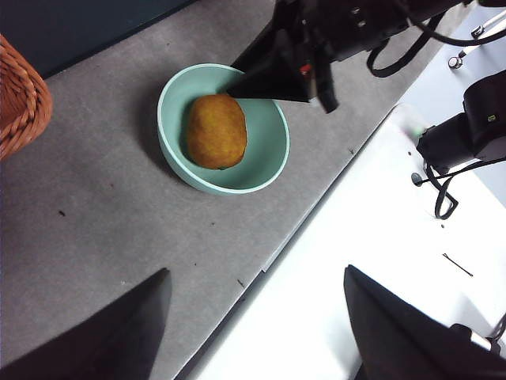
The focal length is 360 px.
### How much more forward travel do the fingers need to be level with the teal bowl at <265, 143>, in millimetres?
About 240 mm.

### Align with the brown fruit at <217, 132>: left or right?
Left.

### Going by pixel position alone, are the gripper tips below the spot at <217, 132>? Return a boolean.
True.

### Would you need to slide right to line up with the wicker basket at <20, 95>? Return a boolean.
False

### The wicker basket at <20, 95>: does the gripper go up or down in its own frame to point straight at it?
Up.

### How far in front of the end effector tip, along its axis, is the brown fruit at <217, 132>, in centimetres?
About 20.1 cm.

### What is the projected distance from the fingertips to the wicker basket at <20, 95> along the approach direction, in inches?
About 5.5 in.

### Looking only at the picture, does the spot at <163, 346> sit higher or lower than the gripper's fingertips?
Lower.

